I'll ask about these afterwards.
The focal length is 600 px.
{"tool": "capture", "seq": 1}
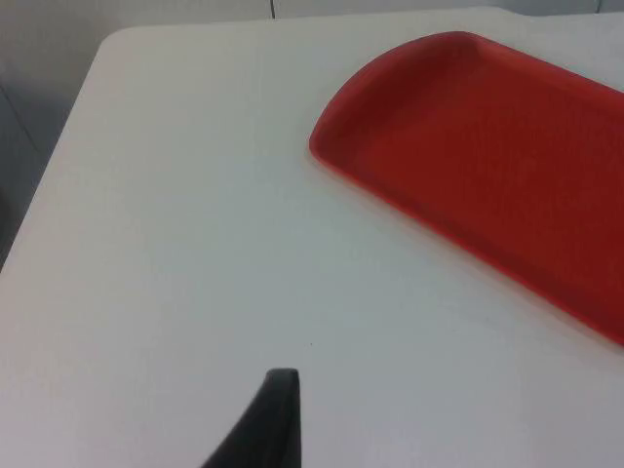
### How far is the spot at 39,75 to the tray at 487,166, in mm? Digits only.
607

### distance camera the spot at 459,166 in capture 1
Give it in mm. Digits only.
550

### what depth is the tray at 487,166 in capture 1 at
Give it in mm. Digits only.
548

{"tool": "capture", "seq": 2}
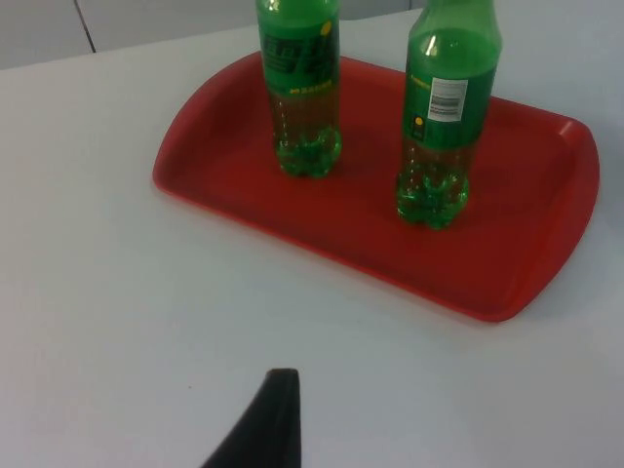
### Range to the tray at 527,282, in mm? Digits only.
460

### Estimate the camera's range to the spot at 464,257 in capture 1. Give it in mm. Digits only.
486

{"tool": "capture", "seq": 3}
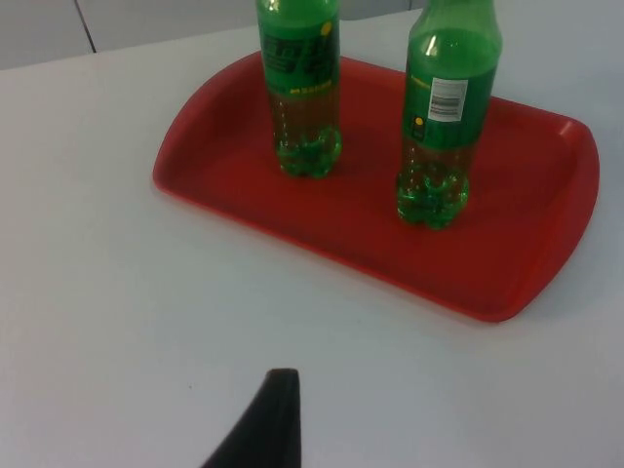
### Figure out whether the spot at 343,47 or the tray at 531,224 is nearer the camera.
tray at 531,224

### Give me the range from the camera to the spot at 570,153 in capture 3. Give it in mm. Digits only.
556

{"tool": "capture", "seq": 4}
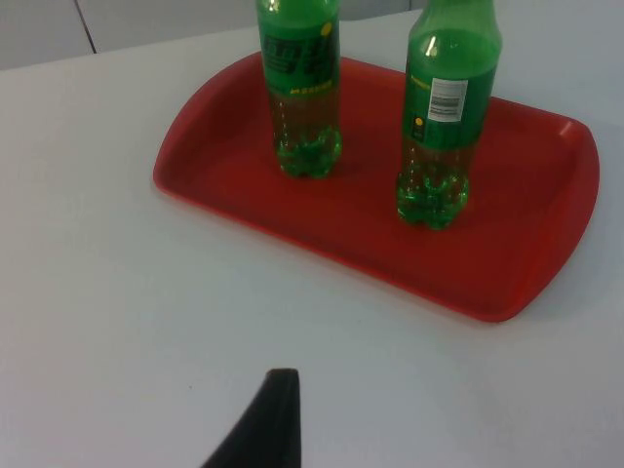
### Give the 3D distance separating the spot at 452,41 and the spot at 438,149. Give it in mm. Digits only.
85

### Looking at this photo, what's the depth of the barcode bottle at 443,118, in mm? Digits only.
418

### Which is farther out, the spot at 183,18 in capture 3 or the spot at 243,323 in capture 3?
spot at 183,18 in capture 3

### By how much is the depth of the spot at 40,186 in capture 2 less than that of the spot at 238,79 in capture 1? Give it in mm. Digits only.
99

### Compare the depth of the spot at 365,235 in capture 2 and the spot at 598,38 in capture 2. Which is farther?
spot at 598,38 in capture 2

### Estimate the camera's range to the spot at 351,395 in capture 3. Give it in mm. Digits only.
419

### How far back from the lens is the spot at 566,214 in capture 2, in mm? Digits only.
493

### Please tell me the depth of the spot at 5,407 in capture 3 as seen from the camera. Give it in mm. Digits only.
424

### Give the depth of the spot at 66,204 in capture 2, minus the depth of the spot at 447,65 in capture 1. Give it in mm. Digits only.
-93

